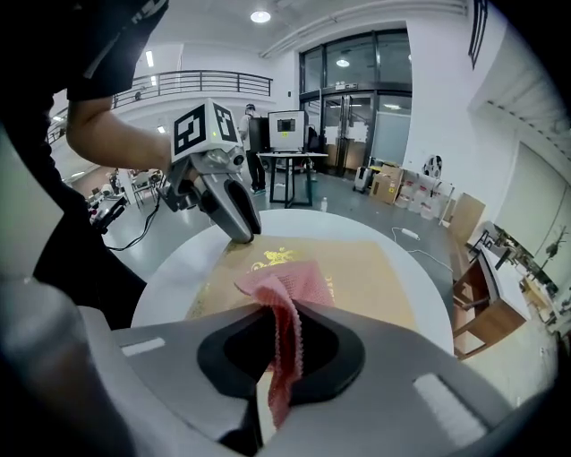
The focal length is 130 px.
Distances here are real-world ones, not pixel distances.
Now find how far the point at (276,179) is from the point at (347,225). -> 3.19 metres
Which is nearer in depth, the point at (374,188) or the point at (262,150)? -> the point at (262,150)
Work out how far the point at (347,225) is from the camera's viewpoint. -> 0.33 metres
